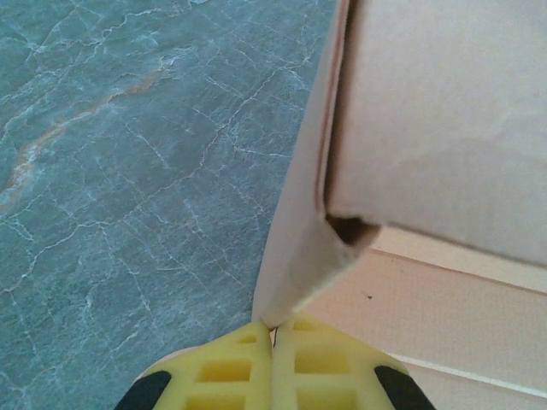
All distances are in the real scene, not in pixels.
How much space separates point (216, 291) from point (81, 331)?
46mm

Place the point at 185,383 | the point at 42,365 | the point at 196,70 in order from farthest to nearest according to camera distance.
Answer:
1. the point at 196,70
2. the point at 42,365
3. the point at 185,383

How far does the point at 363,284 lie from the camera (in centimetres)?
12.7

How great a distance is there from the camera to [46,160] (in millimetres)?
136

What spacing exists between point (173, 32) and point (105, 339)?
5.82 inches

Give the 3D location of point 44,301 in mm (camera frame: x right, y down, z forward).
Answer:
(-78, 33, 115)

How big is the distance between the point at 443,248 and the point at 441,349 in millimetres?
38

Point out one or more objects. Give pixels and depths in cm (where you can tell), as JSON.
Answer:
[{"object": "worktop", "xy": [128, 171], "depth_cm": 13.8}, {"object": "paper box", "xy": [444, 128]}]

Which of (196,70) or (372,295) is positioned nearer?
(372,295)

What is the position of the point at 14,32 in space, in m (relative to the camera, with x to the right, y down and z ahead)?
(-0.123, -0.084, 0.162)

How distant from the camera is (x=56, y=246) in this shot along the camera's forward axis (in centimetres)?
12.3

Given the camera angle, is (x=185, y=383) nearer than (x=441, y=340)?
Yes

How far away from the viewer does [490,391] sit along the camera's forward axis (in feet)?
0.388

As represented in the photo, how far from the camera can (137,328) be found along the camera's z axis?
0.375 ft

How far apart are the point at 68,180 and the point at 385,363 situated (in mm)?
130

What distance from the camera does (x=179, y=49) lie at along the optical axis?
169mm

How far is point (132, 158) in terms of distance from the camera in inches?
5.54

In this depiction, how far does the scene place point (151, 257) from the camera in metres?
0.125
